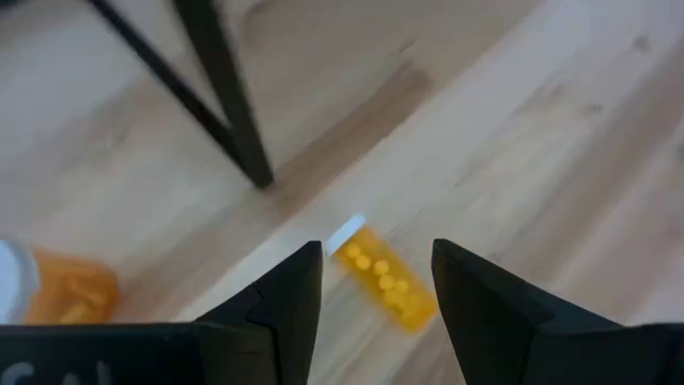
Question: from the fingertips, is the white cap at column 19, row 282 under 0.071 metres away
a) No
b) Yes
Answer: a) No

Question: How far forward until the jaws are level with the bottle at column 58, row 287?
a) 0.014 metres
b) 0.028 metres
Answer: b) 0.028 metres

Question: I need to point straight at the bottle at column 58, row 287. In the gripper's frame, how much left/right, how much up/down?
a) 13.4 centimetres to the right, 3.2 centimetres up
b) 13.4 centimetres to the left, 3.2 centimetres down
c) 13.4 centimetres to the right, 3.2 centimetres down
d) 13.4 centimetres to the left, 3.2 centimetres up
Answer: b) 13.4 centimetres to the left, 3.2 centimetres down

